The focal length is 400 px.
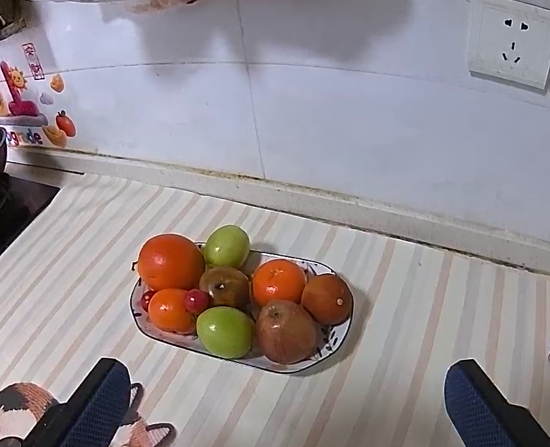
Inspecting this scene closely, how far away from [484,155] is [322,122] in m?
0.20

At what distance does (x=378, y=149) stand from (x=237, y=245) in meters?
0.21

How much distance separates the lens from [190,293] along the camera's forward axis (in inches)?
16.31

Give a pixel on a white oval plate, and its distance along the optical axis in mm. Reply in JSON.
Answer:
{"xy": [329, 346], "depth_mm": 414}

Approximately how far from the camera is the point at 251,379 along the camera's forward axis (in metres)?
0.41

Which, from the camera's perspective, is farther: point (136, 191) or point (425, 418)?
point (136, 191)

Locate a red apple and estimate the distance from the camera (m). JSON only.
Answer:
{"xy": [286, 330], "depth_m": 0.385}

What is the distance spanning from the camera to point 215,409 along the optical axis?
391 millimetres

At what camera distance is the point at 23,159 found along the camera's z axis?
0.86 m

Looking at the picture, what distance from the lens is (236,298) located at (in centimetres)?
43.4

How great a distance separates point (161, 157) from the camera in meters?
0.67

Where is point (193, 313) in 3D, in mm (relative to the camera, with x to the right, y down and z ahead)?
(-87, 94, 414)

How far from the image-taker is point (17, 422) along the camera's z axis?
38.2cm

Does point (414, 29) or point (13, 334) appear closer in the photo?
point (414, 29)

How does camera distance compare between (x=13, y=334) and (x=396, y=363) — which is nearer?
(x=396, y=363)

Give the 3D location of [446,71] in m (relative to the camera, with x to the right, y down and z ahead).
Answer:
(0.180, -0.164, 0.379)

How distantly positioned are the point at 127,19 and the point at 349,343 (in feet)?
1.72

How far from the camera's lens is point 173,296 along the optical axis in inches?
16.98

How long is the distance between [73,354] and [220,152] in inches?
14.21
